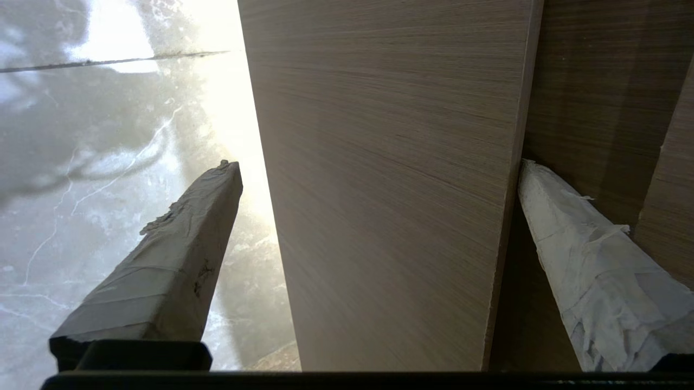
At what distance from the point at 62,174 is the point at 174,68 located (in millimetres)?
196

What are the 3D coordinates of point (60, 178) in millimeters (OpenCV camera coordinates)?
(-365, -25, 439)

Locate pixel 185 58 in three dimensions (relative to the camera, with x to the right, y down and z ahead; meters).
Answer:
(-0.222, -0.191, 0.474)

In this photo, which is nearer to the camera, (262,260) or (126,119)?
(126,119)

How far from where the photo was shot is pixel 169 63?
1.525 feet

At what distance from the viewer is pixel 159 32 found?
447 millimetres

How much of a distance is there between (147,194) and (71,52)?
19.6 centimetres

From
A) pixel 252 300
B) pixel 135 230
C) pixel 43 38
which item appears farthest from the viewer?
pixel 252 300

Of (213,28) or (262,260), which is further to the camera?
(262,260)

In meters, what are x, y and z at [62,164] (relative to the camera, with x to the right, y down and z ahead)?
(-0.360, -0.042, 0.435)

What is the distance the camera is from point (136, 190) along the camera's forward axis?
0.493m

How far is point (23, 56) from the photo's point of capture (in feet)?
1.260

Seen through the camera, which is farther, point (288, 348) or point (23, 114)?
point (288, 348)

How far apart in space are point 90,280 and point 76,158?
18.0 centimetres

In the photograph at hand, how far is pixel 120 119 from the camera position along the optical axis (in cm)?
45.4

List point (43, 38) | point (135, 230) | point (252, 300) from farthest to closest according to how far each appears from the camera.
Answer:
point (252, 300) → point (135, 230) → point (43, 38)

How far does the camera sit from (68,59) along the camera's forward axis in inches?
15.94

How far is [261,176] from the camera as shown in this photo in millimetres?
603

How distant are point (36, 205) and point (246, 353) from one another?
0.451 meters

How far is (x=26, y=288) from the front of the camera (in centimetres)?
46.0

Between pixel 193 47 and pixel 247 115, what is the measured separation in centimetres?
11.9

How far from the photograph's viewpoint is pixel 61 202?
448 mm

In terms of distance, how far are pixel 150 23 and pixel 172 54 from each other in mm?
42
